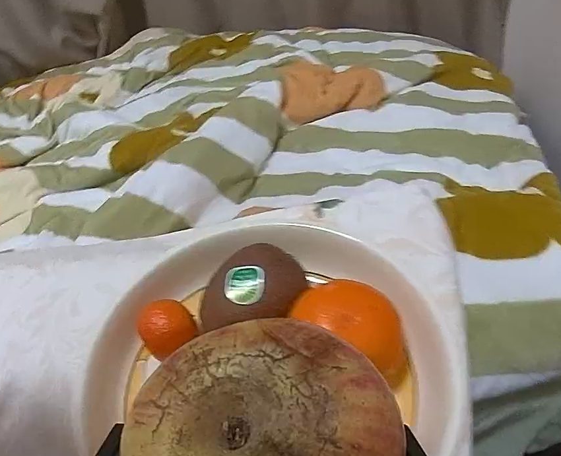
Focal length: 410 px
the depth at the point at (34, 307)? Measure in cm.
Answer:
27.2 centimeters.
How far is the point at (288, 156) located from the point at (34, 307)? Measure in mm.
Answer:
Somewhere around 491 millimeters.
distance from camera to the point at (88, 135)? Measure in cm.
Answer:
The point at (88, 135) sits about 78.3 centimeters away.
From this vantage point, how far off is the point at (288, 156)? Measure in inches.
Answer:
Roughly 26.8 inches from the viewpoint.
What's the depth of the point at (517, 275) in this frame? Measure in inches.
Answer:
Roughly 14.4 inches from the viewpoint.
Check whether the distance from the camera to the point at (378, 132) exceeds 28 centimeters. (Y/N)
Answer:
Y.
